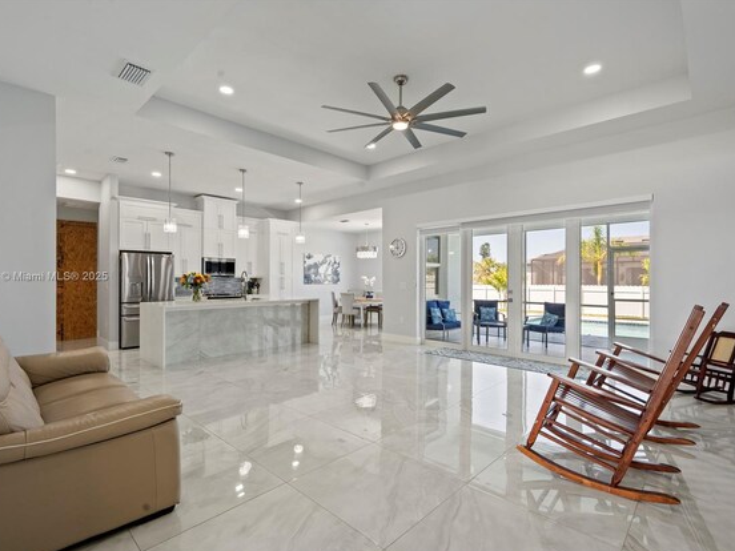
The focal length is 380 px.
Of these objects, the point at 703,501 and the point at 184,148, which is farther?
the point at 184,148

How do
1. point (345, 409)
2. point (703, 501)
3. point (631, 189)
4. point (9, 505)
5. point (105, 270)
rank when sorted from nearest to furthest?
point (9, 505) → point (703, 501) → point (345, 409) → point (631, 189) → point (105, 270)

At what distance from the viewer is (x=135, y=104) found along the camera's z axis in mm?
3959

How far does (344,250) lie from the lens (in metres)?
12.2

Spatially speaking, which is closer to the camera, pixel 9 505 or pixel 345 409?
pixel 9 505

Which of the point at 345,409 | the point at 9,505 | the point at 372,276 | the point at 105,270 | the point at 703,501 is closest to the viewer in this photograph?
the point at 9,505

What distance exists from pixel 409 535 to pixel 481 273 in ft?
16.8

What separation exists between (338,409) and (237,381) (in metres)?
1.55

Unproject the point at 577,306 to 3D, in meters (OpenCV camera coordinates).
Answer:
(2.95, 0.44, 5.39)

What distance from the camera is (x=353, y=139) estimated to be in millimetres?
5610

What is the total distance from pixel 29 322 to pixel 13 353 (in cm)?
29

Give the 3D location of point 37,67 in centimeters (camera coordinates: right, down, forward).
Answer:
(-277, -175, 319)

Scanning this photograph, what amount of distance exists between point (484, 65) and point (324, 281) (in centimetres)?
839

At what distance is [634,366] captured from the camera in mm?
3056

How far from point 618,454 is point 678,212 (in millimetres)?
3459

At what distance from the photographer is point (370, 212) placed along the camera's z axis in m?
8.43

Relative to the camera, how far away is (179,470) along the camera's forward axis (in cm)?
193

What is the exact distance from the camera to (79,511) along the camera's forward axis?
164 cm

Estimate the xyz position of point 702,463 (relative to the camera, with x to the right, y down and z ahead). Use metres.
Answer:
(2.20, 1.24, 2.52)

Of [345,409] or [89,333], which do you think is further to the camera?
[89,333]

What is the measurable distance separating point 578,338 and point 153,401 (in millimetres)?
5333

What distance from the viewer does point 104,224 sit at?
6.85m

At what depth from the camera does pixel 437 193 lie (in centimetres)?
677
